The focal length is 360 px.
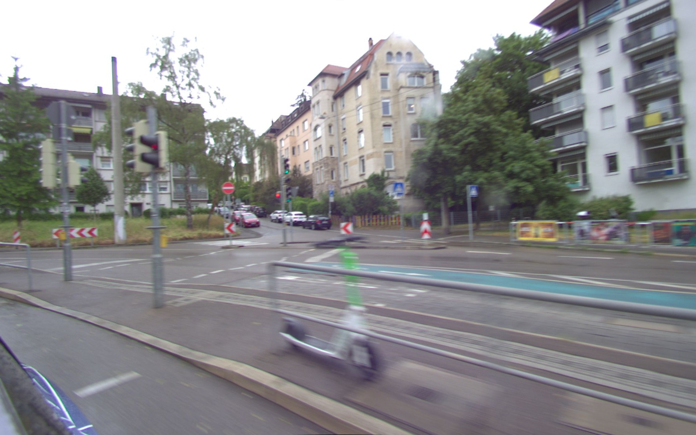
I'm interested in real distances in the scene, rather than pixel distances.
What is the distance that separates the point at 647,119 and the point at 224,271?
2856cm

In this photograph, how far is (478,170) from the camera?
25076 mm

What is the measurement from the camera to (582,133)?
91.3ft

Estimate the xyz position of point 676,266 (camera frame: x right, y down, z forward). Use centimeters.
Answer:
(1109, 163, 1199)

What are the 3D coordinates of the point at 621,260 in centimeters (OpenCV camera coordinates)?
(881, 135, 1142)

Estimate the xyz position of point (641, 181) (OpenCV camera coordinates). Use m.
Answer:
(20.32, -2.32, 24.62)

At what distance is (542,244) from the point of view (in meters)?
16.4

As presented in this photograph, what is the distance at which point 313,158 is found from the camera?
5383 centimetres

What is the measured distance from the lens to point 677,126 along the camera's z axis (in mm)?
23537

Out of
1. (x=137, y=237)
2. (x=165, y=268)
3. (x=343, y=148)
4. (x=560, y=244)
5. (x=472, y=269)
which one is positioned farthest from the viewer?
(x=343, y=148)

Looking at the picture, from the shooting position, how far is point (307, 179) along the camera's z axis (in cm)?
6067

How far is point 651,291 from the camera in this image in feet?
22.2

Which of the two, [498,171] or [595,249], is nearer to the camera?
[595,249]

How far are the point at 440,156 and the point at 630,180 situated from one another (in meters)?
14.7

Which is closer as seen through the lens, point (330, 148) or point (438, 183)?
point (438, 183)

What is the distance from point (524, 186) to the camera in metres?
20.4

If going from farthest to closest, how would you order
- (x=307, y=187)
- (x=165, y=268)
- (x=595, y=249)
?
(x=307, y=187) → (x=595, y=249) → (x=165, y=268)

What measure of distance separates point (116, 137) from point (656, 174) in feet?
113

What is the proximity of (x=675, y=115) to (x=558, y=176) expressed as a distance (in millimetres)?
8814

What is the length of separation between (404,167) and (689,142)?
25060 mm

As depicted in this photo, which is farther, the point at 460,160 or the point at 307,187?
the point at 307,187

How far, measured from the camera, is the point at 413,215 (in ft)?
125

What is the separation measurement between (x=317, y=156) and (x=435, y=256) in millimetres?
40997
